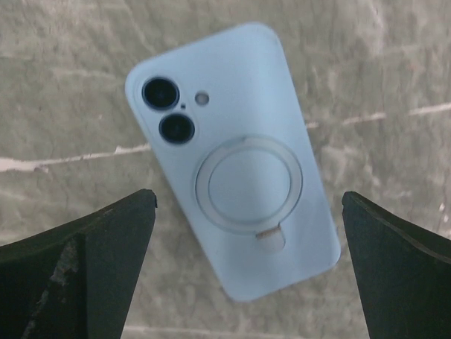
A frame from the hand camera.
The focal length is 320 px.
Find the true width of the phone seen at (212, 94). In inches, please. Around 2.9 inches, I'd say.
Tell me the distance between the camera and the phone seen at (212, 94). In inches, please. Looks like 5.9 inches.
